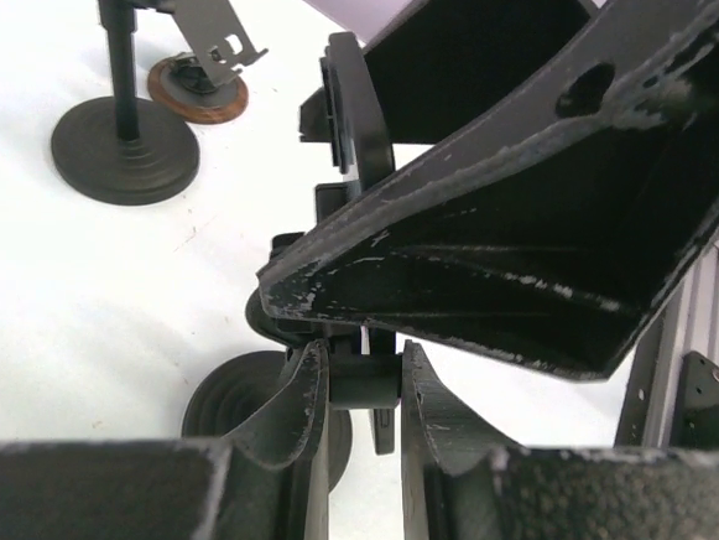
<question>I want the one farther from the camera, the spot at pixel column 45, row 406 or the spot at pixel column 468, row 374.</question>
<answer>the spot at pixel column 468, row 374</answer>
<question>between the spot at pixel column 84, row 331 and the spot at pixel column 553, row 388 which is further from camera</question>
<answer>the spot at pixel column 553, row 388</answer>
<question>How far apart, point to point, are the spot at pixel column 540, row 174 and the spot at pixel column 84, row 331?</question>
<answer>33.1 centimetres</answer>
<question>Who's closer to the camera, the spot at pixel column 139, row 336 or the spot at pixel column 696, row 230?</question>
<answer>the spot at pixel column 696, row 230</answer>
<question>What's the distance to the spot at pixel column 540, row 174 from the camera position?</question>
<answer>8.7 centimetres</answer>
